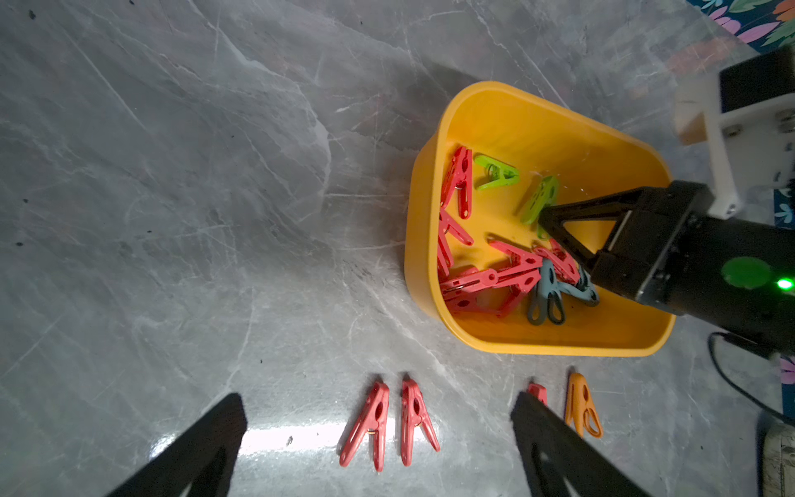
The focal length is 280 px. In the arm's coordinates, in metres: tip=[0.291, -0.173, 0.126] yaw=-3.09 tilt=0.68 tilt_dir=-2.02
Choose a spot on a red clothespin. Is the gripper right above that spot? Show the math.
Red clothespin: at (371, 423)
Where the gripper would land: (329, 342)
Gap right in the picture ≈ 0.029 m
Gap up in the picture ≈ -0.052 m
Picture right, in the arm's axes = (cos(yaw), sin(yaw)) = (cos(-3.09), sin(-3.09)) = (-0.999, -0.052)
Picture up, in the arm's axes = (-sin(yaw), cos(yaw)) = (0.052, -0.999)
Move = gap right × picture right + gap up × picture up = 0.029 × (-0.999, -0.052) + (-0.052) × (0.052, -0.999) = (-0.032, 0.050) m
Target = tip + move = (0.291, -0.173) + (-0.032, 0.050) = (0.259, -0.123) m
Length of the move = √((-0.032)² + 0.050²) = 0.059 m
Lined up (within 0.02 m)? 0.059 ≥ 0.02, so no
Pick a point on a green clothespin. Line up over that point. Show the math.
Green clothespin: at (503, 174)
Where the gripper would land: (329, 342)
Gap right in the picture ≈ 0.160 m
Gap up in the picture ≈ 0.134 m
Picture right, in the arm's axes = (cos(yaw), sin(yaw)) = (cos(-3.09), sin(-3.09)) = (-0.999, -0.052)
Picture up, in the arm's axes = (-sin(yaw), cos(yaw)) = (0.052, -0.999)
Move = gap right × picture right + gap up × picture up = 0.160 × (-0.999, -0.052) + 0.134 × (0.052, -0.999) = (-0.153, -0.142) m
Target = tip + move = (0.291, -0.173) + (-0.153, -0.142) = (0.138, -0.315) m
Length of the move = √((-0.153)² + (-0.142)²) = 0.209 m
Lined up already (within 0.02 m)? 0.209 ≥ 0.02, so no
